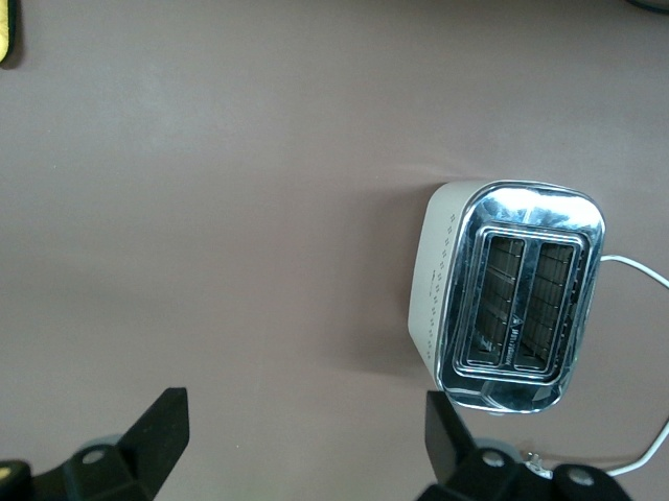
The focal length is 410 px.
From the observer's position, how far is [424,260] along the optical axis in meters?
0.526

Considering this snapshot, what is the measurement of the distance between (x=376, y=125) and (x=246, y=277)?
11.16 inches

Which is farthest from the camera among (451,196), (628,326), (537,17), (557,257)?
(628,326)

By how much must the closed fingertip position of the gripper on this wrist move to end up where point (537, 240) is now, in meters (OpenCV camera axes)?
(0.212, -0.071, 0.239)

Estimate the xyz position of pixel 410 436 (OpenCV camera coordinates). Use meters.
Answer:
(0.116, 0.293, 0.638)

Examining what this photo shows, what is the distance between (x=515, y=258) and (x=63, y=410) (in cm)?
68.3

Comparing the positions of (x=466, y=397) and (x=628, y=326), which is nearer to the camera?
(x=466, y=397)

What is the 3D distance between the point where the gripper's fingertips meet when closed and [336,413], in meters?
0.503

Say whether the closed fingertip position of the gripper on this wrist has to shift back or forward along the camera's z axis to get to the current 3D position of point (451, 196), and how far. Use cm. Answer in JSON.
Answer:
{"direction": "forward", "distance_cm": 30.7}

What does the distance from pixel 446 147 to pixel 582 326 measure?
0.286m

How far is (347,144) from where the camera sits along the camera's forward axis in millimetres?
560

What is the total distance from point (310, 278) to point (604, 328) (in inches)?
17.97

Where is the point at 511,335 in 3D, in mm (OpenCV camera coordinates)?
(186, 89, 429)

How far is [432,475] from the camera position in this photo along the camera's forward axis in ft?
2.135

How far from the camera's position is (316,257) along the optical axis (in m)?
0.586

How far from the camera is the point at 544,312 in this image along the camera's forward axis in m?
0.441

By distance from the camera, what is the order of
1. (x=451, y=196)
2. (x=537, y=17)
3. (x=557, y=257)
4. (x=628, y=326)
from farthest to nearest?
(x=628, y=326) > (x=537, y=17) > (x=451, y=196) > (x=557, y=257)

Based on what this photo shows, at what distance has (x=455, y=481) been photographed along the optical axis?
96 mm

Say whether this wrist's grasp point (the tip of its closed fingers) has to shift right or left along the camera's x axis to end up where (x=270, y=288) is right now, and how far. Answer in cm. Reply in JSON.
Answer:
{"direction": "left", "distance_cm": 8.7}

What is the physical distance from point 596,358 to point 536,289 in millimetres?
270

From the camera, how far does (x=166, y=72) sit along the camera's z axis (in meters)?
0.540

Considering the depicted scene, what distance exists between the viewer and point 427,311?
0.490m

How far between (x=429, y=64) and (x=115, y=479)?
0.573m

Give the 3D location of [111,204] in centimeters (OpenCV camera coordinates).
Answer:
(-31.9, -6.8, 56.7)

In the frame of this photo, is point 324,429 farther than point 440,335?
Yes

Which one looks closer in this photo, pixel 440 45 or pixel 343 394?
pixel 440 45

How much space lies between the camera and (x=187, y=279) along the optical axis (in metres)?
0.588
